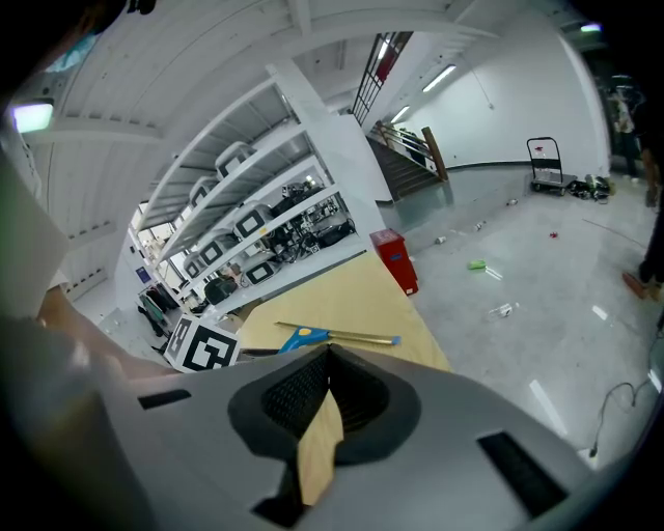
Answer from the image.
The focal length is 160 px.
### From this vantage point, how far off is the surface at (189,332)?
The depth is 136 millimeters.

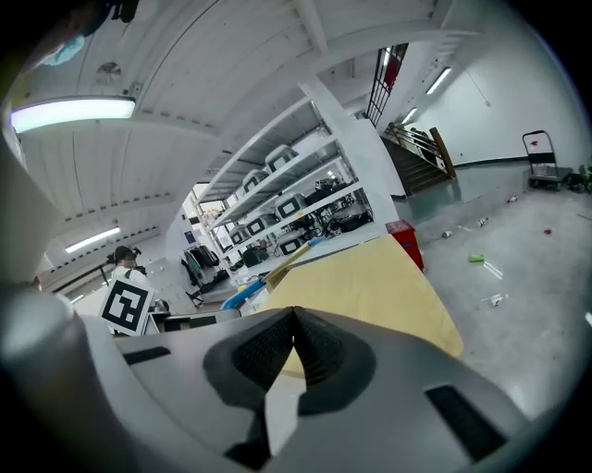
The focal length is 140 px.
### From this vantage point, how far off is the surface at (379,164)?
The depth is 2630 millimeters.

